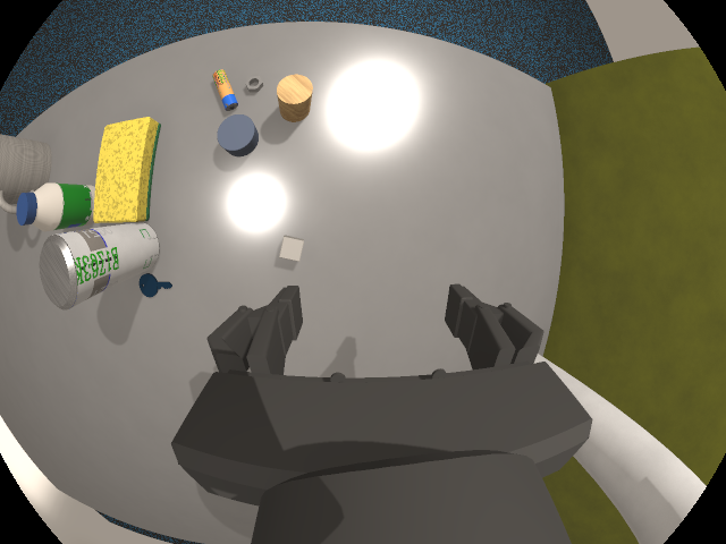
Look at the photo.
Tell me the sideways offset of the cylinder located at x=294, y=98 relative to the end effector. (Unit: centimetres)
6.4 centimetres left

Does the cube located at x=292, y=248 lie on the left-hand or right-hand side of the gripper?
left

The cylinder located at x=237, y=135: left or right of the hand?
left

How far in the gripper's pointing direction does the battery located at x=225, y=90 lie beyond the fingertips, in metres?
0.096 metres

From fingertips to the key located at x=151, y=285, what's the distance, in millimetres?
247 millimetres

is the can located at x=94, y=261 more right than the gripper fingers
no

